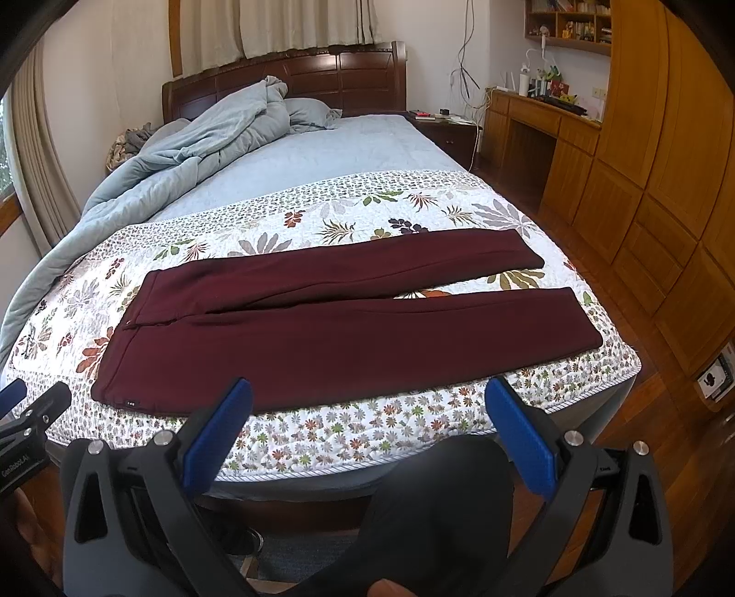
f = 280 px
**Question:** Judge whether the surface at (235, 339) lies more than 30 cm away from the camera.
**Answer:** yes

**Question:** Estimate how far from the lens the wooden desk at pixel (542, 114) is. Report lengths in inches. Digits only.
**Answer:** 48.9

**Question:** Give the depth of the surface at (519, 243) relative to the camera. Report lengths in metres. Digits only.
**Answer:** 0.532

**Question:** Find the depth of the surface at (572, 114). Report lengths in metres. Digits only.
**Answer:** 1.007

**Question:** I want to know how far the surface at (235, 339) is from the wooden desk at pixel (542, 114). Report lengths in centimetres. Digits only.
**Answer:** 199.6

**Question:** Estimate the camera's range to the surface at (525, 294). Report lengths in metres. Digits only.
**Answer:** 0.429

